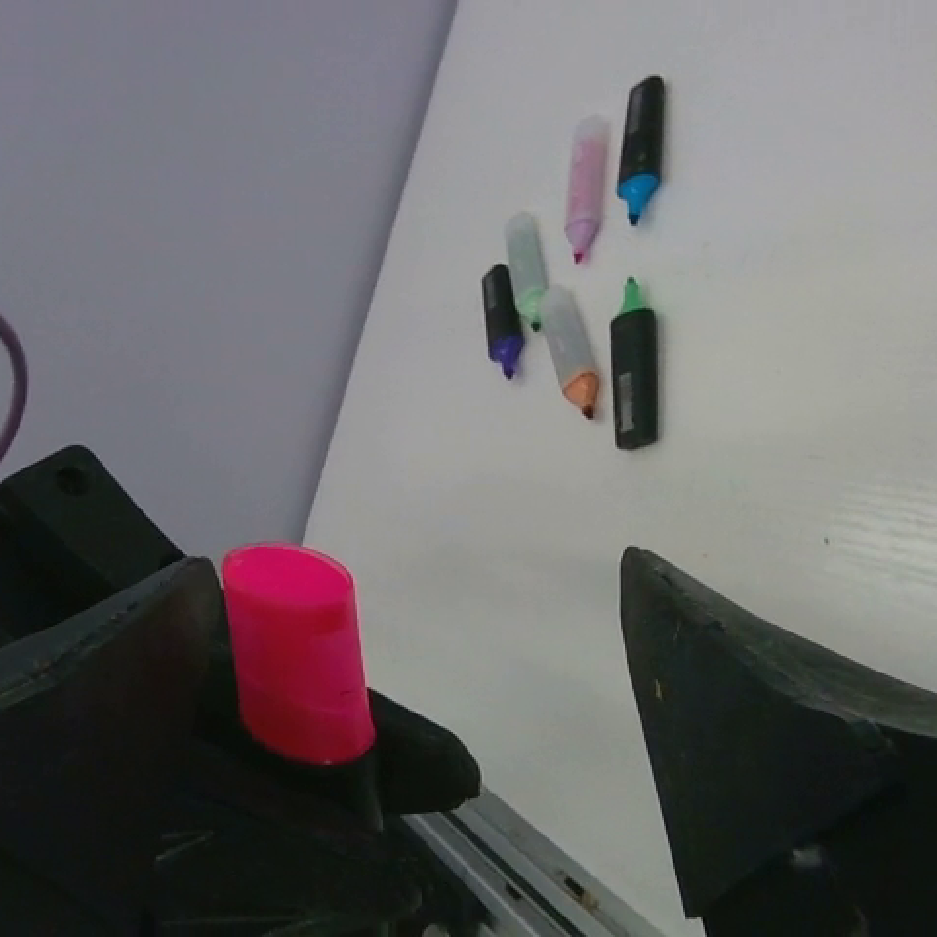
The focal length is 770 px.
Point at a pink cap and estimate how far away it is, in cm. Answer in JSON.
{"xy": [289, 594], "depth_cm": 11.8}
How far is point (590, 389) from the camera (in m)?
0.44
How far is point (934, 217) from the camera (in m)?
0.30
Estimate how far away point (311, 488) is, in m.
0.75
